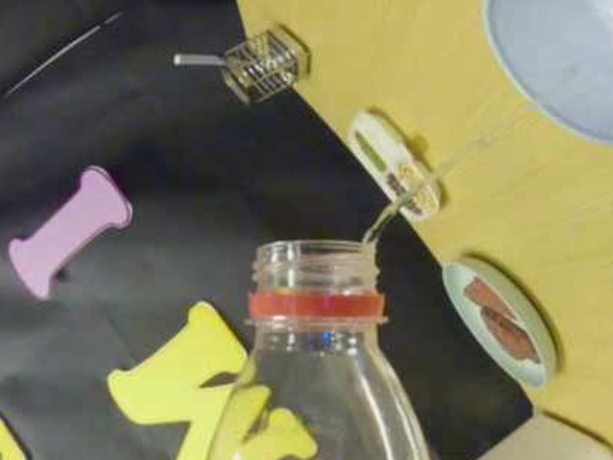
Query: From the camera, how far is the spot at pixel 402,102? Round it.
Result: The depth is 0.51 m.
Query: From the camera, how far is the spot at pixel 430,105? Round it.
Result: The depth is 0.46 m.
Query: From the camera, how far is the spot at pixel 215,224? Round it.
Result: The depth is 0.84 m.
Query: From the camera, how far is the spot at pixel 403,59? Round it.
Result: The depth is 0.44 m.
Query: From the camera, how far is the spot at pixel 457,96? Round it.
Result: The depth is 0.40 m.
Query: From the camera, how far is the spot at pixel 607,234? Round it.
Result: The depth is 0.32 m.
